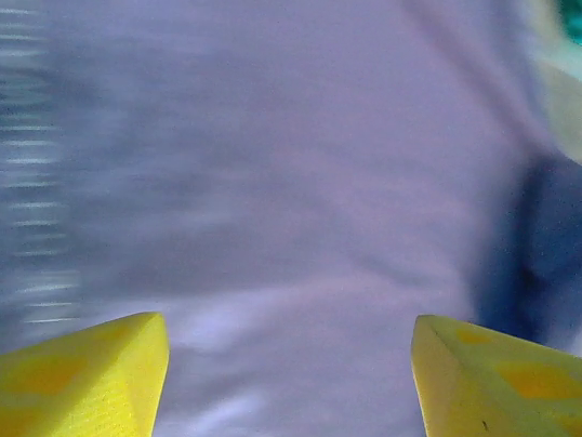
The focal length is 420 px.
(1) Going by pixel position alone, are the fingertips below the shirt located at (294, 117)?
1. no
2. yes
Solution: 2
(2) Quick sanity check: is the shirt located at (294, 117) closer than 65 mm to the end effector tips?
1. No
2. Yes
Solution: 1
